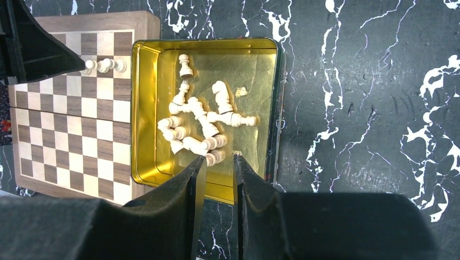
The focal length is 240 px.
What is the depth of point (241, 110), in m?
0.281
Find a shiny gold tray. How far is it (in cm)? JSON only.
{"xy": [240, 62], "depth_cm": 27.5}
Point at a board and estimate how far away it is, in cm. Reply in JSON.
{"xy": [71, 108], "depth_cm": 35.1}
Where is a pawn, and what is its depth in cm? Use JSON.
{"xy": [186, 72], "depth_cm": 28.6}
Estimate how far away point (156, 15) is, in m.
0.311
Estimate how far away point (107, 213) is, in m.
0.039
